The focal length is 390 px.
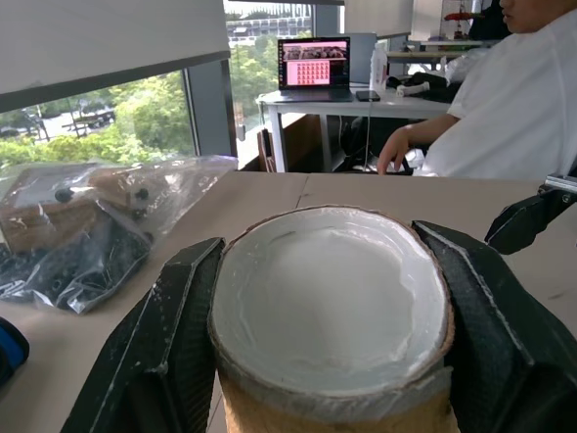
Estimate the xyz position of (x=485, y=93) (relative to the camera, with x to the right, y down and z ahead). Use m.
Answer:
(0.515, -0.322, 1.015)

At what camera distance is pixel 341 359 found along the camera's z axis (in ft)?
0.23

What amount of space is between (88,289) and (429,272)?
354 mm

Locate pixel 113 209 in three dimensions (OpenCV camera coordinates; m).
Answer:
(-0.181, -0.008, 0.396)

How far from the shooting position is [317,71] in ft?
5.06

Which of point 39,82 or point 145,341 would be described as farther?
point 39,82

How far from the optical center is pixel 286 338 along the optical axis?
2.95 inches

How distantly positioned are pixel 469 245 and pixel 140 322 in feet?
0.21

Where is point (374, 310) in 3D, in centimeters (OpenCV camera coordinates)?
(1.7, 1.9, 7.9)

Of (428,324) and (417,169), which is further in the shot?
(417,169)

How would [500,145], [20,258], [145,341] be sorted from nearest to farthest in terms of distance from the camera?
[145,341] < [20,258] < [500,145]

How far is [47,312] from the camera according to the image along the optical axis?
362 millimetres

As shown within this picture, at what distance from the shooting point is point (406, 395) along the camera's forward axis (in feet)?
0.20

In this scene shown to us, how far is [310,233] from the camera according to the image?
0.323ft

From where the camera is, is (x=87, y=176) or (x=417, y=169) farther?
(x=417, y=169)

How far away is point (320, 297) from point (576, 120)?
3.400ft

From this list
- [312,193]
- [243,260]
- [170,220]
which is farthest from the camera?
[312,193]

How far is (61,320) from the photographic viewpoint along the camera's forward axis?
35.5cm

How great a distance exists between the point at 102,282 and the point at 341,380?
357 mm

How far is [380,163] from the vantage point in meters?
1.18

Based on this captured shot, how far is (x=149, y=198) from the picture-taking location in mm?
453

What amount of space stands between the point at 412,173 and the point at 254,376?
116.4 centimetres

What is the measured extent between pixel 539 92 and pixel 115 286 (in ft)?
3.21
